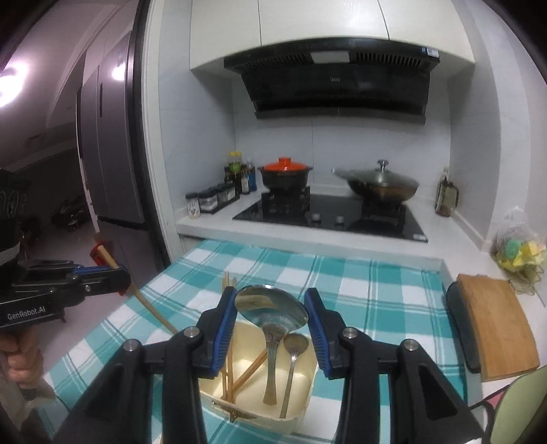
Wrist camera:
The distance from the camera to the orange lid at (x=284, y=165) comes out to 84.6 cm.
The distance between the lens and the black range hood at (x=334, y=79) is 69.0 cm.
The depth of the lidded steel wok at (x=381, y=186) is 63.2 cm.
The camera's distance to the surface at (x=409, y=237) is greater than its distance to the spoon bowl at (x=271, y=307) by 48.7 cm.
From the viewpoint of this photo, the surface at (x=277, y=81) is 77.3 cm away.
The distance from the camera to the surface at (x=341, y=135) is 95.0 cm.
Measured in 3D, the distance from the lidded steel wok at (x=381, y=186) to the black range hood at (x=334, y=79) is 52.5 cm.
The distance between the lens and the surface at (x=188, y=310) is 46.6 cm.
